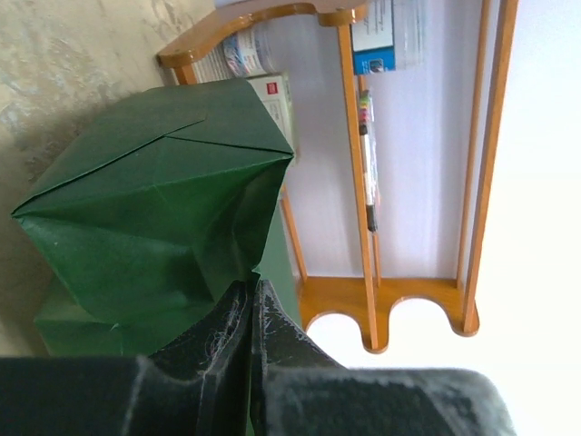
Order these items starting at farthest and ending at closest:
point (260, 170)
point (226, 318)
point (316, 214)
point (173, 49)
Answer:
point (316, 214), point (173, 49), point (260, 170), point (226, 318)

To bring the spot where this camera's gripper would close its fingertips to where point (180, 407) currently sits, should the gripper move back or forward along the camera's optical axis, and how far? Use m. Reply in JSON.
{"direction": "back", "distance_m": 0.104}

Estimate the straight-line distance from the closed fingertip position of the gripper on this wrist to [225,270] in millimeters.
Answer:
13

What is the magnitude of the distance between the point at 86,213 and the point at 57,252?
1.9cm

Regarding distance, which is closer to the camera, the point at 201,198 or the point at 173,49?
the point at 201,198

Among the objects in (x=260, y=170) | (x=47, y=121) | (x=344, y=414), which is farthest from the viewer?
(x=47, y=121)

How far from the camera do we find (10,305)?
19.9 cm

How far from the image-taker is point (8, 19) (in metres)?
0.203

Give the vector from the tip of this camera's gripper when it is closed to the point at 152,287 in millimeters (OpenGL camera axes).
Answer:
(-41, -2, -4)

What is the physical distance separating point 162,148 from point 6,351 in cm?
14.5

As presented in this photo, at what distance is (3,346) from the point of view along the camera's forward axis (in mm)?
194

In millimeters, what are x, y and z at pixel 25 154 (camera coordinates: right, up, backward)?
(-148, 35, -211)

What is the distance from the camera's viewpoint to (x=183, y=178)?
13.0cm

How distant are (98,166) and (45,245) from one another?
3.4 cm

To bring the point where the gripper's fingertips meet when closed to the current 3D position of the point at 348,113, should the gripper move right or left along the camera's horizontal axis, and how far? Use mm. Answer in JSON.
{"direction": "right", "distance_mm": 68}

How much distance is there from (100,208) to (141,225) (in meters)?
0.015

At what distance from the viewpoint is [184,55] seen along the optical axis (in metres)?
0.327

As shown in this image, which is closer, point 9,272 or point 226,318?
point 226,318

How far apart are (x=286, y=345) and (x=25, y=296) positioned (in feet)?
0.632

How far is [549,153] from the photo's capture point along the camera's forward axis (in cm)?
51.2

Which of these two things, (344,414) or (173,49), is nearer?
(344,414)

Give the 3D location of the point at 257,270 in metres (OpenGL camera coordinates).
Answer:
(-0.012, -0.019, -0.142)

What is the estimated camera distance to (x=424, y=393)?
3.2 centimetres

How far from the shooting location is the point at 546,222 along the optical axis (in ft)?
1.892

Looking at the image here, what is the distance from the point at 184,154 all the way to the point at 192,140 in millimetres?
16

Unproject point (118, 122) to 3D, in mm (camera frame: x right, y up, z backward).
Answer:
(-89, 49, -197)

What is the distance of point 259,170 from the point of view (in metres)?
0.134
